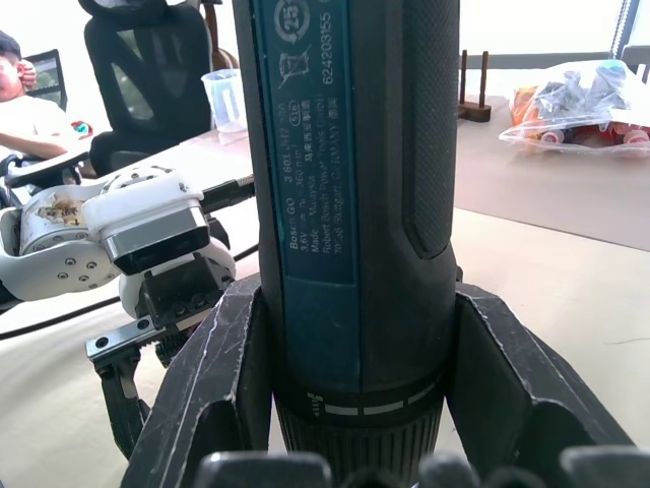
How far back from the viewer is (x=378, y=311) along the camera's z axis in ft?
0.212

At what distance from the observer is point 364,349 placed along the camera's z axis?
6.7 centimetres

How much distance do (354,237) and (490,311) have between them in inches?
1.20

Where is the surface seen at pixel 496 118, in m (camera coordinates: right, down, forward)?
(0.278, -0.195, 0.643)

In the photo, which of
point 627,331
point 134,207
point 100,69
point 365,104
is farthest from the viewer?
point 100,69

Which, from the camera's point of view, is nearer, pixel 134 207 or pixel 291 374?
pixel 291 374

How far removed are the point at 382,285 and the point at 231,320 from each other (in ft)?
0.091

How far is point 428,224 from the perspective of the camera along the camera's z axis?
64 mm

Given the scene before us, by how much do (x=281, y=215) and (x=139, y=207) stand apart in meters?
0.128

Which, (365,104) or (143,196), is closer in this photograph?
(365,104)

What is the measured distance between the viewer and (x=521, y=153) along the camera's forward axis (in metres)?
0.513

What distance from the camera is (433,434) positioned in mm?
84

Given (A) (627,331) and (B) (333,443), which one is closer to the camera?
(B) (333,443)

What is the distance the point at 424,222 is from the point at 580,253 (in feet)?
1.049

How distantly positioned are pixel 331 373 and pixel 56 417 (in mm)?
264

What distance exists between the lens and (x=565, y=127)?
438mm

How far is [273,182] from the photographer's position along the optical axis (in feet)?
0.209

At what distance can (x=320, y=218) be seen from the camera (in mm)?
62

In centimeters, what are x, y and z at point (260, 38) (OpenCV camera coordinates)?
(-1.0, -3.0, 6.0)

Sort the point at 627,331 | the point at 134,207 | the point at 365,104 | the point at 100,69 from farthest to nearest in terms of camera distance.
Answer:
the point at 100,69
the point at 627,331
the point at 134,207
the point at 365,104

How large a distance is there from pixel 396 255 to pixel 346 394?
28 mm

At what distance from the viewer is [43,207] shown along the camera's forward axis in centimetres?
24.5

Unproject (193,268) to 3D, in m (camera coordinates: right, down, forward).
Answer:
(-0.065, 0.015, 0.196)
